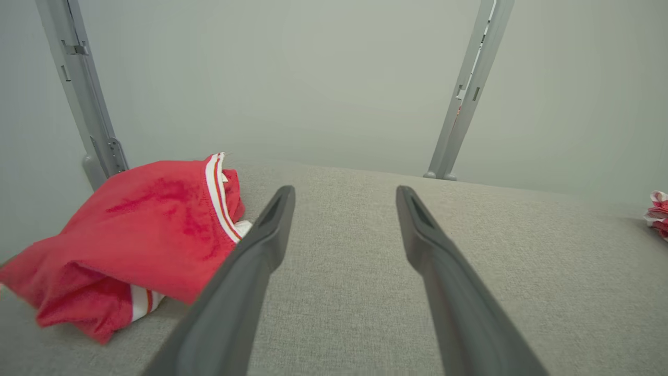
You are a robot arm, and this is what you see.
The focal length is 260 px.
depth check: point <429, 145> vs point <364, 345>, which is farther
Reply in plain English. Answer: Depth comparison of point <429, 145> and point <364, 345>: the farther is point <429, 145>.
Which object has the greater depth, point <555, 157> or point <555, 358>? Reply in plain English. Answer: From the camera's viewpoint, the farther of point <555, 157> and point <555, 358> is point <555, 157>.
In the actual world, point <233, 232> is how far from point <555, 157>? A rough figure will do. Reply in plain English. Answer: The segment joining point <233, 232> and point <555, 157> has a length of 92 cm.
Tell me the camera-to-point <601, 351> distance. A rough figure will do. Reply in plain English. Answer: Seen from the camera, point <601, 351> lies at a depth of 21 cm.
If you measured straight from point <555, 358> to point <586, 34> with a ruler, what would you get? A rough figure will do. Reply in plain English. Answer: The vector from point <555, 358> to point <586, 34> has a length of 76 cm.
